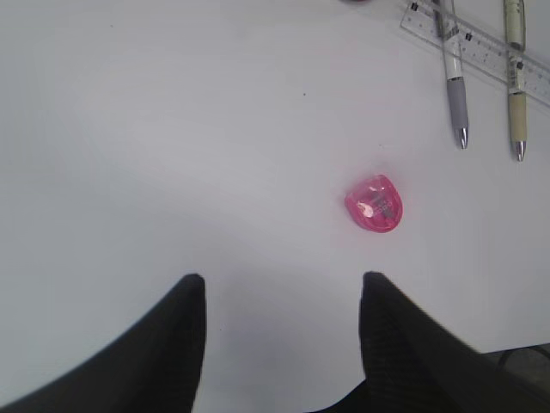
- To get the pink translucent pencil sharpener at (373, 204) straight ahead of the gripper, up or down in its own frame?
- Down
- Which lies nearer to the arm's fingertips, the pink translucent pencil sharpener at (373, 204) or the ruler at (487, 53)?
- The pink translucent pencil sharpener
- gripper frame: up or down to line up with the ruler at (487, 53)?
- Up
